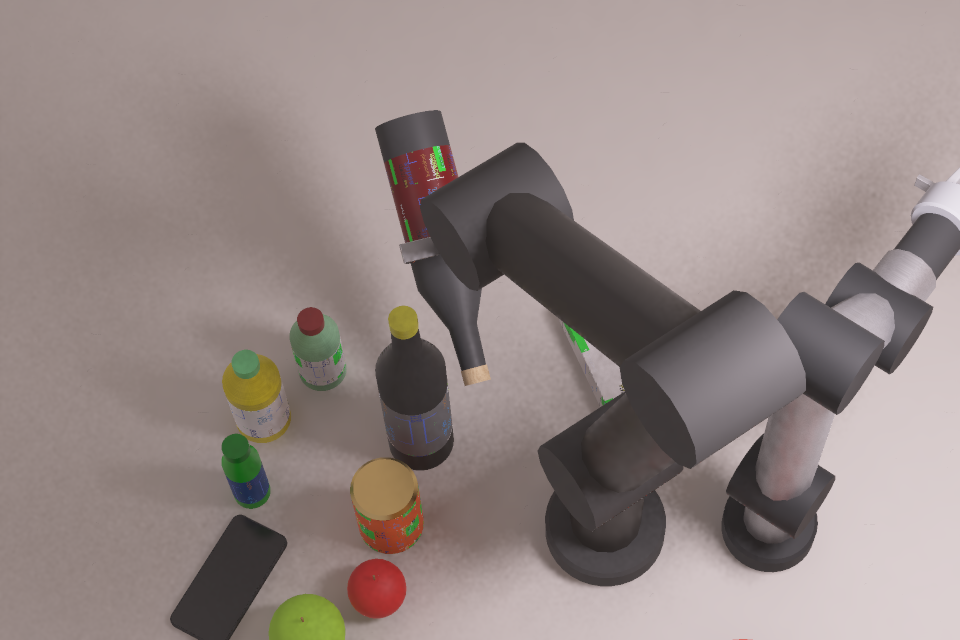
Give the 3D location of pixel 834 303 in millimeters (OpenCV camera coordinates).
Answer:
(350, -16, 1766)

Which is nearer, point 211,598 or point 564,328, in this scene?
point 211,598

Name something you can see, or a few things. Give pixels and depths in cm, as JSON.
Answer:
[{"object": "bottle", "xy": [256, 397], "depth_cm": 199.5}]

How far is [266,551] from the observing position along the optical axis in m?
2.02

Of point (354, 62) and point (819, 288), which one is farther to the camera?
point (354, 62)

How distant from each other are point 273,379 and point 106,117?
516mm

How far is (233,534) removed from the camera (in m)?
2.03

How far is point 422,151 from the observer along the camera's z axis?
194.8cm

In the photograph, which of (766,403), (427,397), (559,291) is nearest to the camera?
(766,403)

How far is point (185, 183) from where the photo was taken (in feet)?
7.42

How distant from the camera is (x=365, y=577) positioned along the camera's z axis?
6.380ft

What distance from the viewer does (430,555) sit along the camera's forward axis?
201.6cm

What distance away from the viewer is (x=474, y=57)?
2339 mm

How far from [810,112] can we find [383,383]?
725mm

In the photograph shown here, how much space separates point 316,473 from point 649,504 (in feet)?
1.26

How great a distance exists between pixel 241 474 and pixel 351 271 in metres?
0.34

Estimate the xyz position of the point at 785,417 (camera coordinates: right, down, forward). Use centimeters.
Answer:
(29.1, 9.3, 170.7)

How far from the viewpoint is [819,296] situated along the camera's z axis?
7.071 feet
